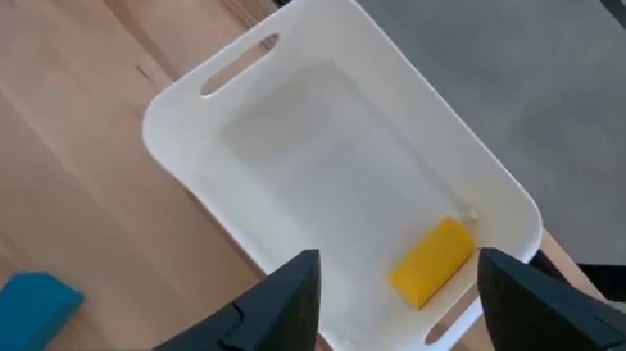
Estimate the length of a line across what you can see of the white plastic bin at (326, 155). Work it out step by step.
Real size ≈ 15.9 cm
Opposite edges: (259, 265), (442, 100)
Apparent size = √((442 - 259)² + (265 - 100)²) = 246 px
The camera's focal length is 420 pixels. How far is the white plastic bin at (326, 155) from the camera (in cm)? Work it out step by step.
Depth = focal length × real size / apparent size = 420 × 15.9 / 246 = 27.1 cm
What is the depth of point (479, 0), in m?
1.338
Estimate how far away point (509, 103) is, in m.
1.303
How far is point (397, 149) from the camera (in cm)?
31.1
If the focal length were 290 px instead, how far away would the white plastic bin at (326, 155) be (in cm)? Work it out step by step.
Depth = focal length × real size / apparent size = 290 × 15.9 / 246 = 18.7 cm
